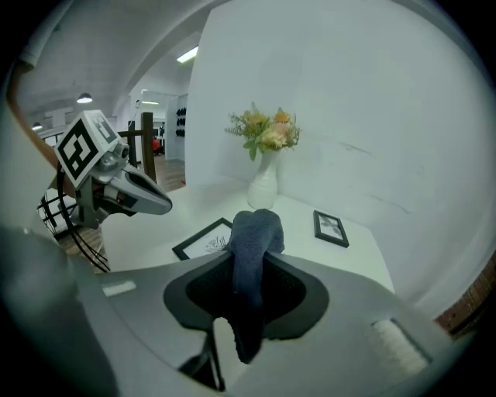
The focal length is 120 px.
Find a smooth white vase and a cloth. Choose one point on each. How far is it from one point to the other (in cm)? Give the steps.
Smooth white vase: pixel (262, 191), depth ≈ 36.0 cm
Cloth: pixel (257, 233), depth ≈ 10.3 cm
Offset in the image plane ≈ 5.7 cm
Depth offset = 36.0 - 10.3 = 25.7 cm
Straight-line distance = √(offset in the image plane² + depth offset²) = √(5.7² + 25.7²) = 26.3 cm
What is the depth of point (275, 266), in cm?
7.6
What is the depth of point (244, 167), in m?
0.60
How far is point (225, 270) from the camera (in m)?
0.08
